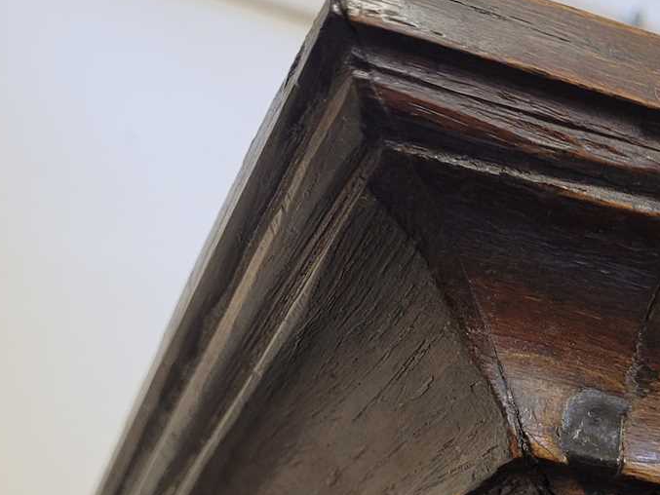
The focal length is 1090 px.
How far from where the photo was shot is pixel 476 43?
0.89 feet

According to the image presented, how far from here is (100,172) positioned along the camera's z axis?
3.36ft

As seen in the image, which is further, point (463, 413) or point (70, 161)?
point (70, 161)

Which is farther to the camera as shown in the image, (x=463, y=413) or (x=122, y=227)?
(x=122, y=227)

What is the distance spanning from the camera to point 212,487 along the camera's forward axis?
0.46 m

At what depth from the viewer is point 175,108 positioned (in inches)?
42.8

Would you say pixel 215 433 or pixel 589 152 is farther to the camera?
pixel 215 433

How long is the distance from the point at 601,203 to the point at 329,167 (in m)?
0.07

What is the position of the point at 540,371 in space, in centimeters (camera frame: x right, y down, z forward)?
(5, 3, 28)

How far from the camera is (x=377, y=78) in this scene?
0.27m

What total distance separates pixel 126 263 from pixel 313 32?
0.73 m

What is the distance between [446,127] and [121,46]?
883 millimetres

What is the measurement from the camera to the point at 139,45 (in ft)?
3.65

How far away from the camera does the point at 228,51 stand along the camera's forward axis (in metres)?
1.14

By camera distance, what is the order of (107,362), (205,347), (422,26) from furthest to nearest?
1. (107,362)
2. (205,347)
3. (422,26)

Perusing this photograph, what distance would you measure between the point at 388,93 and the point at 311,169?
4 cm

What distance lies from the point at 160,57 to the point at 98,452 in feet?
1.37

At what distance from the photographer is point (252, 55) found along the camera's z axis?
1.15 m

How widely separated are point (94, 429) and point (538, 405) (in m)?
0.69

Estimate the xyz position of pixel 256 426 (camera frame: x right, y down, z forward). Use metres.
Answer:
(-0.03, 0.07, 0.40)

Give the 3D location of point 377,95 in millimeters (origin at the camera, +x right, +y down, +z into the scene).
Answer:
(12, -36, 266)

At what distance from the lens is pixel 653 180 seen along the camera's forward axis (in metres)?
0.28

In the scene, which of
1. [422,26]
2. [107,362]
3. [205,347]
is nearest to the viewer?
[422,26]
